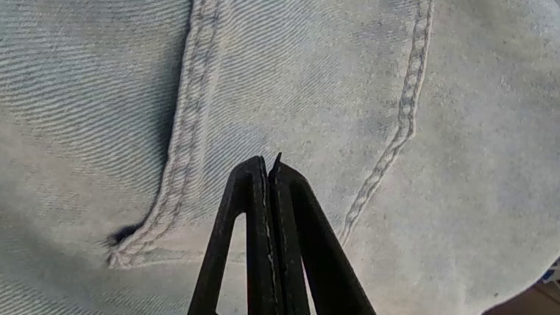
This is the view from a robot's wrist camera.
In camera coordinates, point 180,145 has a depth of 6 inches.
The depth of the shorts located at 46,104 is 5 inches.
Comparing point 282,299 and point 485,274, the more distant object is point 485,274.
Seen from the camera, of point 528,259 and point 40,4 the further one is point 528,259.
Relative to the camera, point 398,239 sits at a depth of 11 inches.
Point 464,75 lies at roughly 9 inches from the camera.
